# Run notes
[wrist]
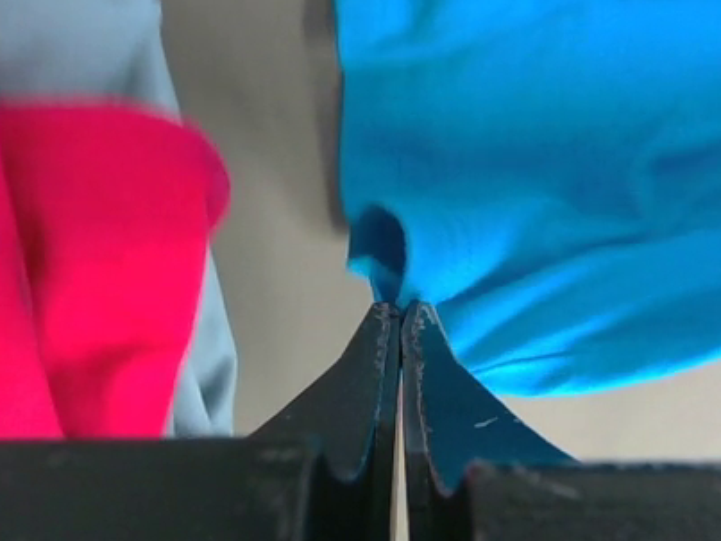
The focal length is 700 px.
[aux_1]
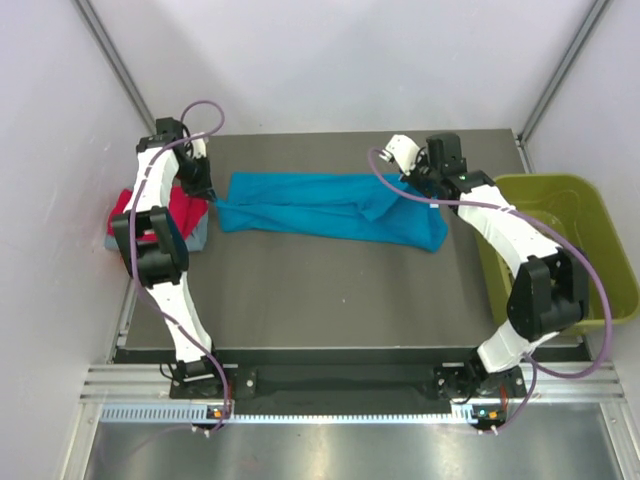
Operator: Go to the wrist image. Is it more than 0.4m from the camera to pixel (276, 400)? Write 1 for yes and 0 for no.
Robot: 0
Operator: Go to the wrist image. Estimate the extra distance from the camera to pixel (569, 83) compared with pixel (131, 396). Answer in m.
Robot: 0.049m
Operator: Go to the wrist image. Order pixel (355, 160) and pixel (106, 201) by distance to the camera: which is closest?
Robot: pixel (106, 201)
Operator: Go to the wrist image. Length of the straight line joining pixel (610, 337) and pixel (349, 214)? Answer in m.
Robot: 0.111m
